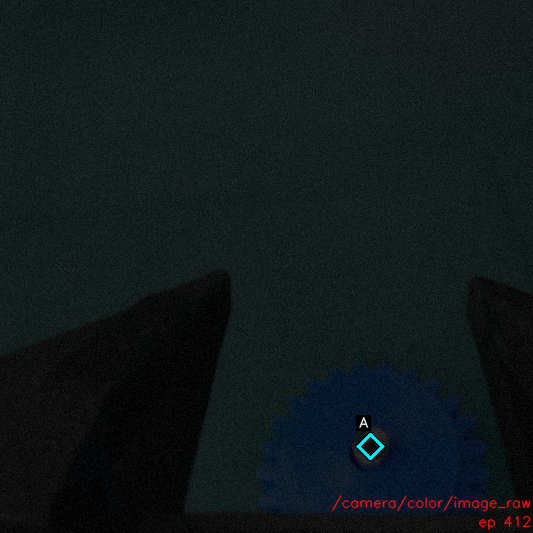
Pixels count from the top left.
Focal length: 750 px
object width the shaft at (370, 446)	1.2 centimeters
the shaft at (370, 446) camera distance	24.3 centimeters
